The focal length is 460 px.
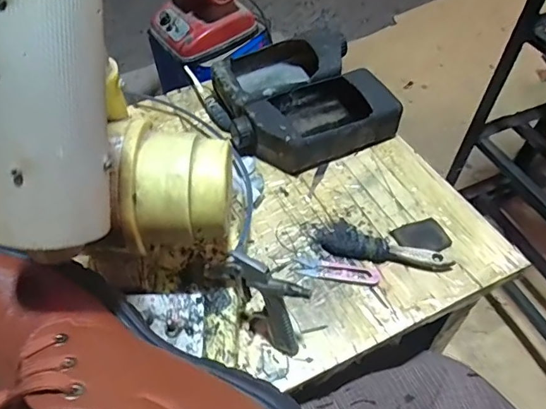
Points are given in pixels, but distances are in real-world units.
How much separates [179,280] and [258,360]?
118 millimetres

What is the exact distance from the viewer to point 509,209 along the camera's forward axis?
3.940 ft

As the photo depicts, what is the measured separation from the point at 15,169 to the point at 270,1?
6.111 ft

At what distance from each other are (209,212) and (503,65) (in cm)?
66.5

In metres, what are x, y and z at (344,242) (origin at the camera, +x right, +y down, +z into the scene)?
(0.085, 0.045, 0.555)

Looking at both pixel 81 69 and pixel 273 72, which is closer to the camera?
pixel 81 69

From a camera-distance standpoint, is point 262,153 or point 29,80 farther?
point 262,153

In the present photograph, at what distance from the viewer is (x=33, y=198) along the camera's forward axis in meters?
0.232

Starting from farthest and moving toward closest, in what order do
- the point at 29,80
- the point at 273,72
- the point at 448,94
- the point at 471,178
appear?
the point at 448,94
the point at 471,178
the point at 273,72
the point at 29,80

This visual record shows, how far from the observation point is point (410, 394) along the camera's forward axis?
511 mm

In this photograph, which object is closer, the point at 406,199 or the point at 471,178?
the point at 406,199

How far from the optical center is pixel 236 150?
0.651 meters

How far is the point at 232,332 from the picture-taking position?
0.444 m

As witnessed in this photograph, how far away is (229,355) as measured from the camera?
429 millimetres

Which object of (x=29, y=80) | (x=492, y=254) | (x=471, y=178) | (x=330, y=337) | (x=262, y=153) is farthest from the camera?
(x=471, y=178)

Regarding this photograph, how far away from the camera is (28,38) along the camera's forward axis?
0.688 ft

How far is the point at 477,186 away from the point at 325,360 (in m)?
0.829

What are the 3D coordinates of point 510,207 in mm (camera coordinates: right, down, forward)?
(601, 9, 1197)

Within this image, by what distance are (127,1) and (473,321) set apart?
1.767m

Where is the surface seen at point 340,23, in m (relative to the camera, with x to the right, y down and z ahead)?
(0.268, -0.729, 1.847)

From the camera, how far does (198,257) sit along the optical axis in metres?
0.494

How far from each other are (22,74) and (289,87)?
495mm

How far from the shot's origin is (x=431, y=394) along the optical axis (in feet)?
1.636
